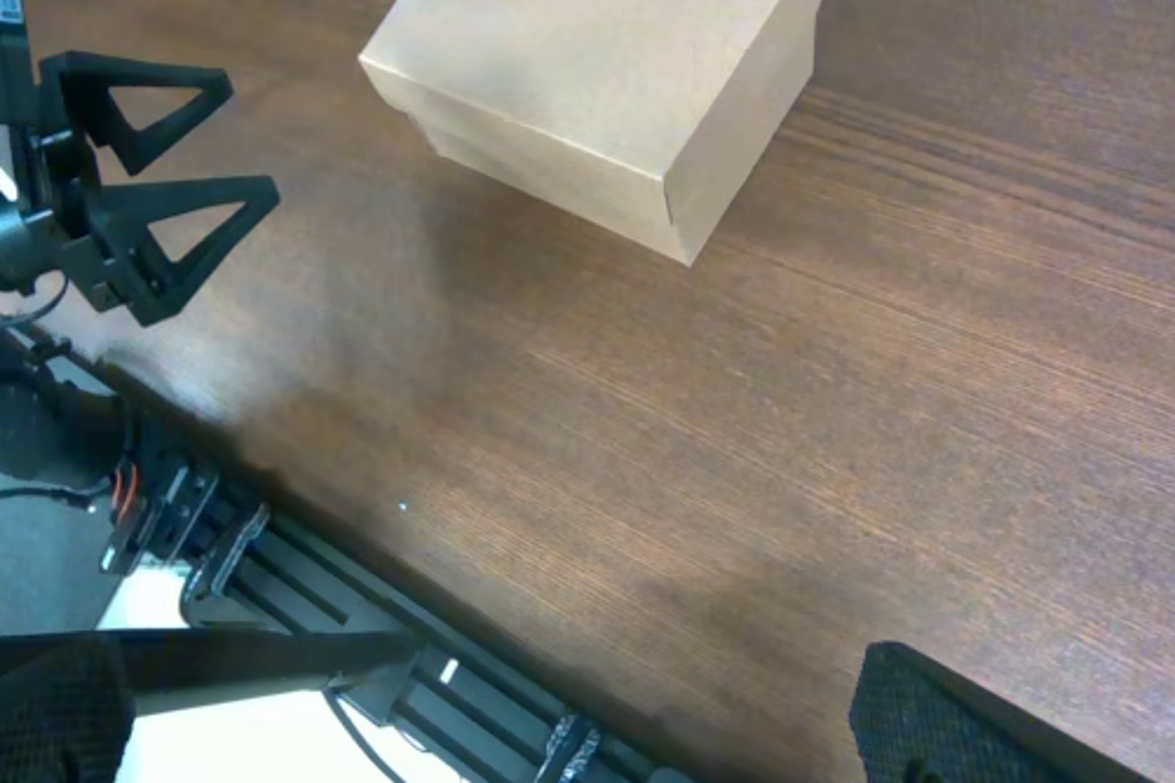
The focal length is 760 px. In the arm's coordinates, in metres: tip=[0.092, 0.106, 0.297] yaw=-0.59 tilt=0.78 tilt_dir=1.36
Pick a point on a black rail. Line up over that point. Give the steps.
Black rail: at (385, 620)
Spot straight below the gripper: (708, 631)
Offset right in the picture ≈ -0.170 m
Offset up in the picture ≈ 0.004 m
Picture right, in the arm's axes = (cos(yaw), sin(yaw)) = (cos(-0.59), sin(-0.59)) = (0.831, -0.556)
Picture up, in the arm's axes = (-sin(yaw), cos(yaw)) = (0.556, 0.831)
Move = offset right · picture right + offset up · picture up = -0.170 · (0.831, -0.556) + 0.004 · (0.556, 0.831) = (-0.139, 0.098) m
Target = tip + move = (0.092, 0.106) + (-0.139, 0.098) = (-0.047, 0.204) m
Distance to move = √((-0.139)² + 0.098²) = 0.170 m
Lined up already (within 0.02 m)? 0.170 ≥ 0.02, so no
